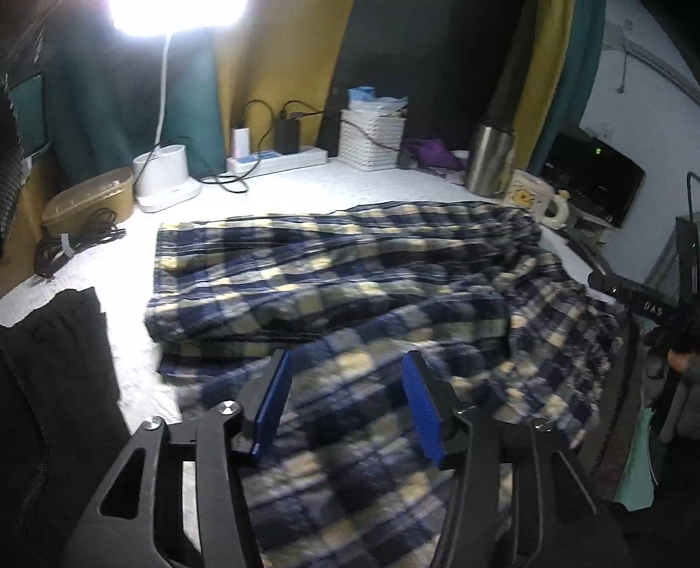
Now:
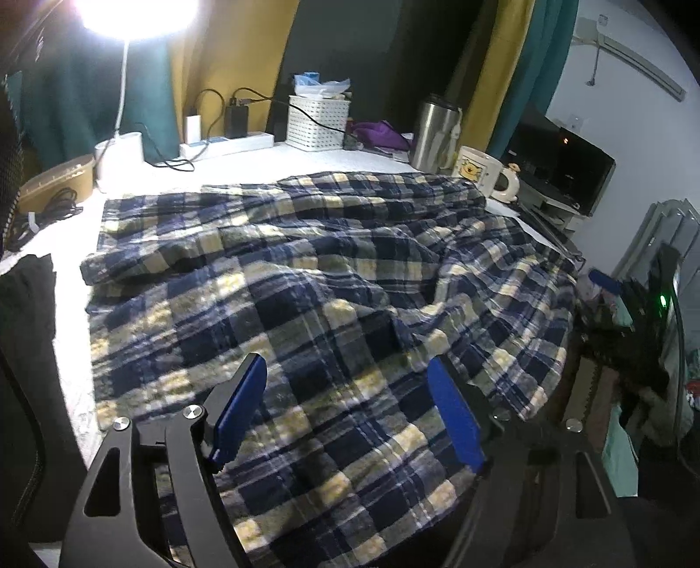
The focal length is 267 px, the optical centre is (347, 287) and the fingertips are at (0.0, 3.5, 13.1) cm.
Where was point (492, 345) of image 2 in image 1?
[549, 393]
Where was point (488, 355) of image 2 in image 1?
[542, 405]
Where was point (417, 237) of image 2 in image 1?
[493, 285]
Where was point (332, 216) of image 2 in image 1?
[414, 259]
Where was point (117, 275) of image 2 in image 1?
[196, 335]
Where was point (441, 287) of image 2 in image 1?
[512, 343]
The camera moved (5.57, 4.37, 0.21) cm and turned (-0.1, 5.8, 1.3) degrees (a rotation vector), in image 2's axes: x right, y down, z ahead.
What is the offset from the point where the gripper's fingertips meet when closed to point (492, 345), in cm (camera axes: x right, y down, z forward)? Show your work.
In image 1: (549, 393)
Lens distortion: too large to triangulate
Depth by eye ≈ 16.1 cm
Right of the camera ≈ 10.0 cm
Down from the camera ≈ 4.0 cm
Offset = (right, down, depth) - fingertips = (10.0, 4.0, 16.1) - (0.0, 3.5, 13.1) = (10.0, 0.5, 3.0) cm
If I closed now, would that point be between the fingertips? no
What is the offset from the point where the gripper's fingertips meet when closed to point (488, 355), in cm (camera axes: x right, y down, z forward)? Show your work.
In image 1: (542, 405)
Lens distortion: too large to triangulate
Depth by eye ≈ 15.5 cm
Right of the camera ≈ 9.4 cm
Down from the camera ≈ 4.5 cm
Offset = (right, down, depth) - fingertips = (9.4, 4.5, 15.5) - (0.0, 3.5, 13.1) = (9.4, 1.0, 2.4) cm
If I closed now, would that point be between the fingertips? no
